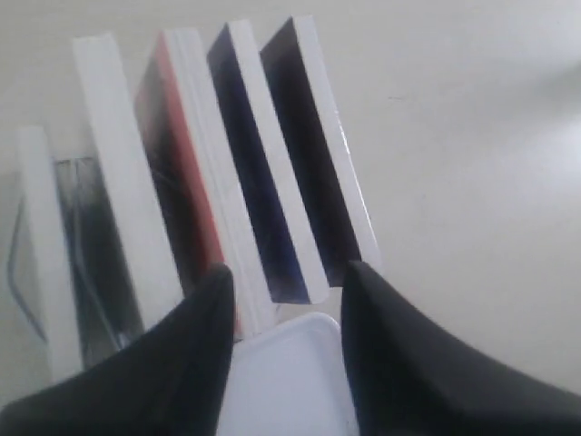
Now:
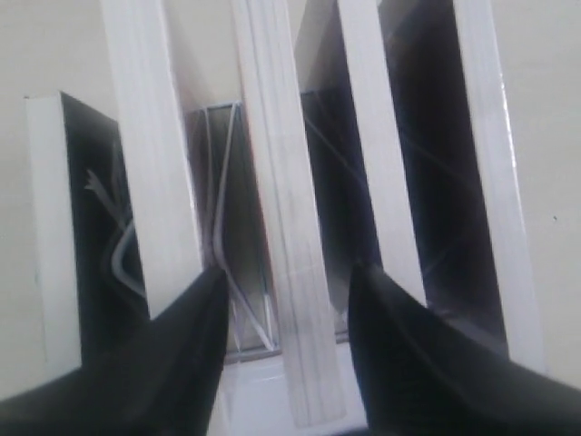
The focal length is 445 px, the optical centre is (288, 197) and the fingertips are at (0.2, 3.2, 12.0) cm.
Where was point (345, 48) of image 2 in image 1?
[245, 88]
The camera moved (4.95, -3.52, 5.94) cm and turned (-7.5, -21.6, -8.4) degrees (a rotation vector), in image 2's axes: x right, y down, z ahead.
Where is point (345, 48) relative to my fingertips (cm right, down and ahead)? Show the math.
Match in image 1: (245, 88)
Lens distortion: small
With the camera's turn undone = (245, 88) rotated by (7.5, 21.6, 8.4) degrees = (441, 24)
Parallax in x = 441 - 345 = 96 px
Pixels from centre = 441 - 288 = 153 px
Depth = (focal length * move right - pixels from centre * move ahead) / parallax = (445 * 4.95 - 153 * 5.94) / 96 = (2202.75 - 908.82) / 96 = 1293.93 / 96 = 13.5 cm
Right of the camera = (x - centre x) * depth / focal length = (345 - 288) * 13.5 / 445 = 1.7 cm
Down from the camera = (y - centre y) * depth / focal length = (48 - 197) * 13.5 / 445 = -4.5 cm
Offset = (right, down, depth) - fingertips = (1.7, -4.5, 13.5) - (0.2, 3.2, 12.0) = (1.5, -7.7, 1.5) cm
Between the fingers? no
